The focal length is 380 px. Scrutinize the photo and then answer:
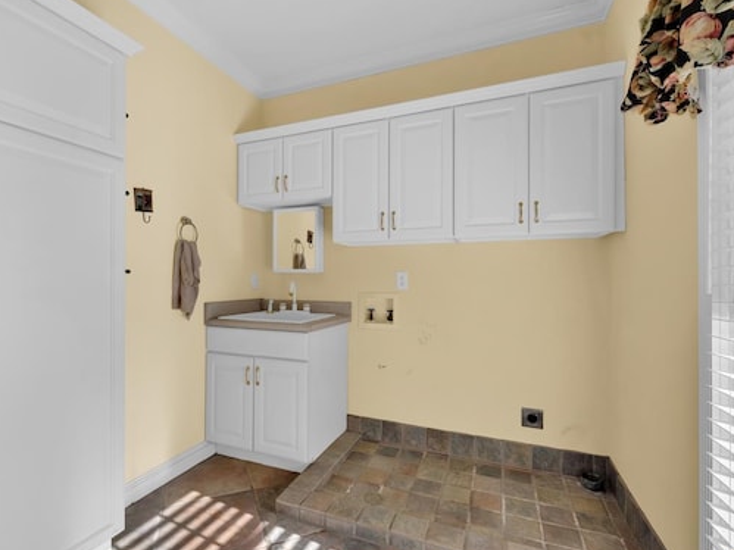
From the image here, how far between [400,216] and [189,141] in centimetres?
143

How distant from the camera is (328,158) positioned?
8.19ft

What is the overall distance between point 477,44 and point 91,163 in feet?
7.75

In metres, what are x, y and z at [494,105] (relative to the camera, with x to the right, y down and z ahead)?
(0.70, -0.94, 2.16)

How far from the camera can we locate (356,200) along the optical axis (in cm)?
243

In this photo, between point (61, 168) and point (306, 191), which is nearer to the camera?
point (61, 168)

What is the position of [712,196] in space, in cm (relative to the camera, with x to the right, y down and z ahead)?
(105, -24, 126)

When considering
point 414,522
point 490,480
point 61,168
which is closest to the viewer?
point 61,168

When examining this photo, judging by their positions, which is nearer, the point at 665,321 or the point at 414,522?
the point at 665,321

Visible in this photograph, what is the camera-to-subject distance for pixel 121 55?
1625 millimetres

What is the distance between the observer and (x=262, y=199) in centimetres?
269

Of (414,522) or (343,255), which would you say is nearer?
(414,522)

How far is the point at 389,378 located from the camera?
8.89 ft

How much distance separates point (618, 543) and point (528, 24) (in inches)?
109

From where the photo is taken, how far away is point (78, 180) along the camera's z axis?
1.45 metres

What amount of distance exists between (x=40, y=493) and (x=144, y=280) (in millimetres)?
1051

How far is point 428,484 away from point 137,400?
1691 millimetres

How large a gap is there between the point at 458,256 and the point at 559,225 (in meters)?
0.65

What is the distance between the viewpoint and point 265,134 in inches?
104

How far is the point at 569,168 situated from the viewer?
203cm

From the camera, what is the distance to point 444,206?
2245mm

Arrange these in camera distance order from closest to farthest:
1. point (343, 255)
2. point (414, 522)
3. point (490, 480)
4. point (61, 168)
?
point (61, 168) → point (414, 522) → point (490, 480) → point (343, 255)

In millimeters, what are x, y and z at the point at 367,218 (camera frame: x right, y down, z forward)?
(-12, -360, 2401)
